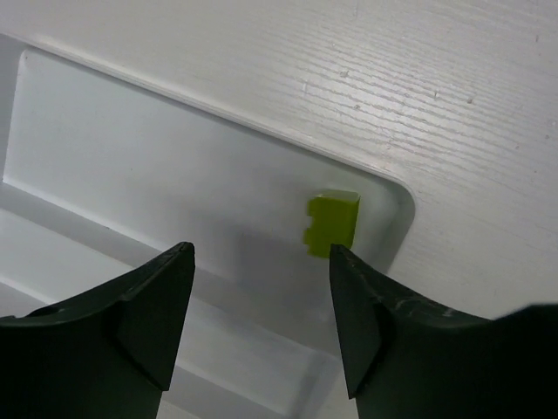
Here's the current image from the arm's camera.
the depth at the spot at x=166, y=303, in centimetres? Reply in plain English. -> Seen from the camera, the spot at x=166, y=303 lies at a depth of 11.3 centimetres.
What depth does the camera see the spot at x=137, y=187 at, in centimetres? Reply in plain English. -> The spot at x=137, y=187 is at a depth of 22.5 centimetres.
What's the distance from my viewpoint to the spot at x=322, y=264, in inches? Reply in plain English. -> The camera is separated from the spot at x=322, y=264 by 8.3 inches.
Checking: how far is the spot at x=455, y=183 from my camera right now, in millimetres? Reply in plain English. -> The spot at x=455, y=183 has a depth from the camera of 189 millimetres.
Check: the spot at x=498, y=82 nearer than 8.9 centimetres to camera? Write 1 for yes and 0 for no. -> 0
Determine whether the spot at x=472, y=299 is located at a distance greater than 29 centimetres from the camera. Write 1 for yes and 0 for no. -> 0
